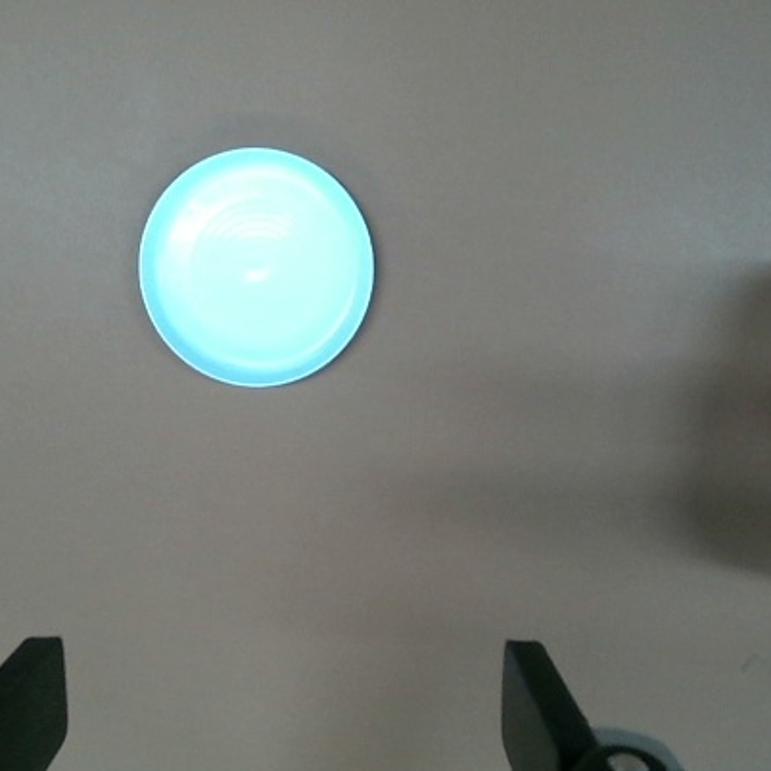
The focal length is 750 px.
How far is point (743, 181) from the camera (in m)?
0.57
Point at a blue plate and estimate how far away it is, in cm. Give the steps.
Pixel: (257, 263)
Edge pixels: (257, 148), (257, 386)
Size in the image = 386 − 148 = 238 px
Actual size ≈ 18.5 cm
Distance = focal length × actual size / size in the image = 750 × 18.5 / 238 = 58.3 cm
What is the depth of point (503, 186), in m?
0.58
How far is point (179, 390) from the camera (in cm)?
62.1
